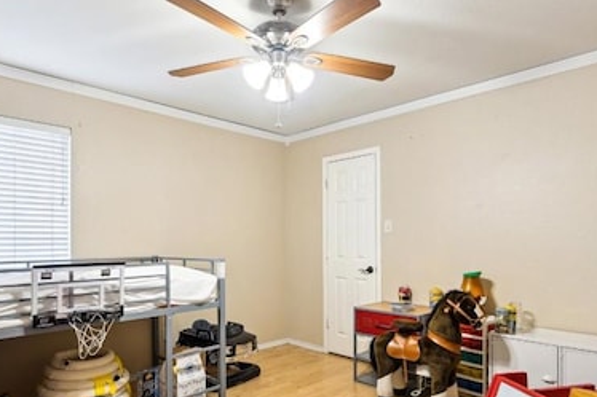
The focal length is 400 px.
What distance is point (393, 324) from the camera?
3.16 meters

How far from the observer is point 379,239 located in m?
3.99

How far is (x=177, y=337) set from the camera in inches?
135

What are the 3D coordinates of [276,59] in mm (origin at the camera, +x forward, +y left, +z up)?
(2271, 122, 719)

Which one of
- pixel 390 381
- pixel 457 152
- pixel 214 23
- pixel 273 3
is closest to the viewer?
pixel 214 23

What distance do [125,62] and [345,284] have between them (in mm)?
2831

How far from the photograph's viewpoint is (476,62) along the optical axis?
308 centimetres

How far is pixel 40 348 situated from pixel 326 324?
8.83ft

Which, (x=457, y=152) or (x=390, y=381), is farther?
(x=457, y=152)

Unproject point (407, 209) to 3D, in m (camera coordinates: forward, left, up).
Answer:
(3.83, -1.01, -0.13)

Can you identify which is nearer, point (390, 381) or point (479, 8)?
point (479, 8)

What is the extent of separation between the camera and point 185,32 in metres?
2.54

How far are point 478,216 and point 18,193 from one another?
357 centimetres

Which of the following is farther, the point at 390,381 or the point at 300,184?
the point at 300,184

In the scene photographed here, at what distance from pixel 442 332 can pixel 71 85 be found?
3.34 m

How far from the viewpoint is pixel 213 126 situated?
13.8 ft

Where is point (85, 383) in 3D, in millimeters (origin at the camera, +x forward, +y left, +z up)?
(2326, 1327, -1155)

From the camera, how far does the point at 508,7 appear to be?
2375mm

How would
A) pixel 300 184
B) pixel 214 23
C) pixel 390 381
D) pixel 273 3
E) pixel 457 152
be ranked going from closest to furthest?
1. pixel 214 23
2. pixel 273 3
3. pixel 390 381
4. pixel 457 152
5. pixel 300 184

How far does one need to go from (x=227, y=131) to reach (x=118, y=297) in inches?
93.7

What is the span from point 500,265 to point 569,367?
3.04 ft

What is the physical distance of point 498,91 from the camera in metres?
3.38

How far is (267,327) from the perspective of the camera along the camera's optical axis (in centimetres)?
446
